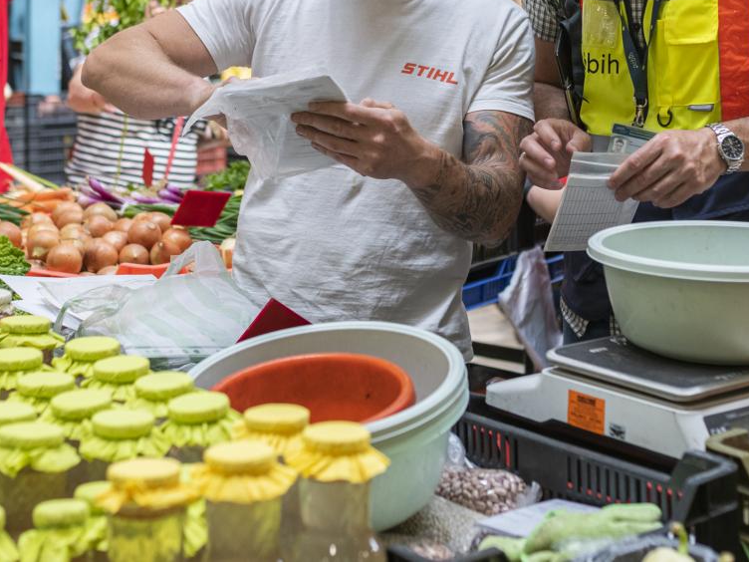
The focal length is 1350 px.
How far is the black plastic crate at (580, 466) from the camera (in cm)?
177.5
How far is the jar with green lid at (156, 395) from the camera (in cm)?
152.1
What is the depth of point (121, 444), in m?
1.40
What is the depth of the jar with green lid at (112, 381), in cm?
159.0
